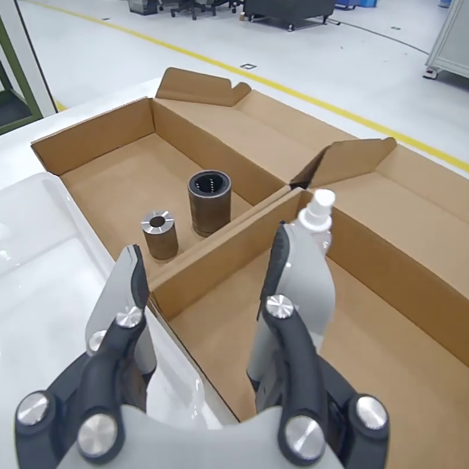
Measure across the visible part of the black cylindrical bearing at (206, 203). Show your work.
True size ≈ 4.7 cm
Endpoints: (190, 203), (230, 203)
Apparent size = 230 - 190 = 40 px
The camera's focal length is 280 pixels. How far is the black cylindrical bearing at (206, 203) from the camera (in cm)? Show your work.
Distance = focal length × true size / apparent size = 280 × 4.7 / 40 = 32.9 cm
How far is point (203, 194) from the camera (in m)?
0.313
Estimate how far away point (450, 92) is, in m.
2.126
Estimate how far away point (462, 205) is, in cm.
37.1
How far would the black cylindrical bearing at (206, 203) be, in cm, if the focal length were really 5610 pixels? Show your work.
Distance = focal length × true size / apparent size = 5610 × 4.7 / 40 = 659.2 cm
